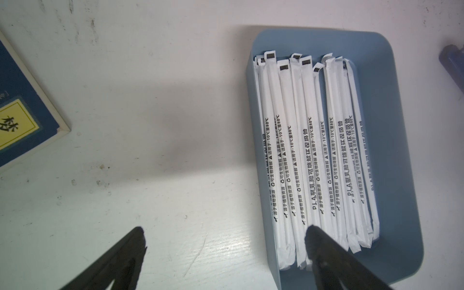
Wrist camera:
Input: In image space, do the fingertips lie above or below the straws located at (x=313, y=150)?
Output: below
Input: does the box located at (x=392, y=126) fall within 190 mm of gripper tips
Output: no
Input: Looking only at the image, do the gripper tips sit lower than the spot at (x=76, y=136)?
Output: yes
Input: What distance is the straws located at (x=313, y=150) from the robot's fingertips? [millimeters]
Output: 163 mm
